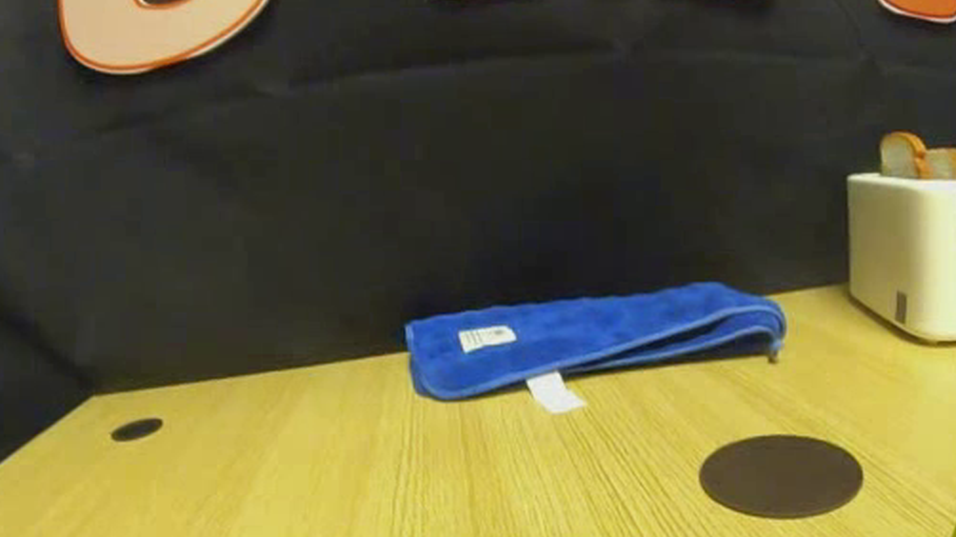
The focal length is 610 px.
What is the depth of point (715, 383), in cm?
46.9
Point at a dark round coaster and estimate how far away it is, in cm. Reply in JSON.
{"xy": [774, 477], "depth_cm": 31.7}
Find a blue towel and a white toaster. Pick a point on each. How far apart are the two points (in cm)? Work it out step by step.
Blue towel: pixel (631, 330), depth ≈ 55.2 cm
White toaster: pixel (926, 225), depth ≈ 40.3 cm
Offset in the image plane ≈ 24.9 cm
Depth offset = 55.2 − 40.3 = 14.9 cm
Straight-line distance = √(offset in the image plane² + depth offset²) = √(24.9² + 14.9²) = 29.0 cm
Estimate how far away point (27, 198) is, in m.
0.514
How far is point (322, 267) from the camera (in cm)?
60.7
